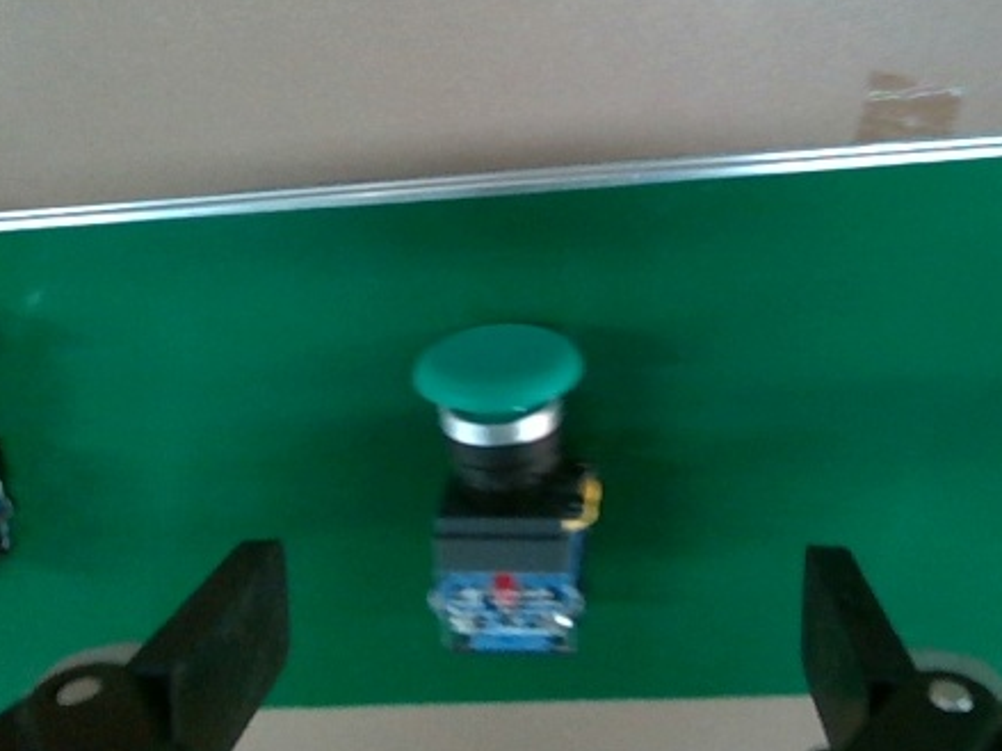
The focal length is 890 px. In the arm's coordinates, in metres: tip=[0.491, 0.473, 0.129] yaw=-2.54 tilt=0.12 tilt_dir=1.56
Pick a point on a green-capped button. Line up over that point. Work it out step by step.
Green-capped button: at (496, 370)
Spot straight below the gripper: (584, 424)
Gap right in the picture ≈ -0.019 m
Gap up in the picture ≈ 0.020 m
Picture right, in the arm's axes = (cos(yaw), sin(yaw)) = (cos(-2.54), sin(-2.54)) = (-0.824, -0.566)
Picture up, in the arm's axes = (-sin(yaw), cos(yaw)) = (0.566, -0.824)
Move = gap right · picture right + gap up · picture up = -0.019 · (-0.824, -0.566) + 0.020 · (0.566, -0.824) = (0.027, -0.006) m
Target = tip + move = (0.491, 0.473) + (0.027, -0.006) = (0.518, 0.467) m
Length of the move = √(0.027² + (-0.006)²) = 0.028 m
Lined up to begin with (within 0.02 m)? 0.028 ≥ 0.02, so no
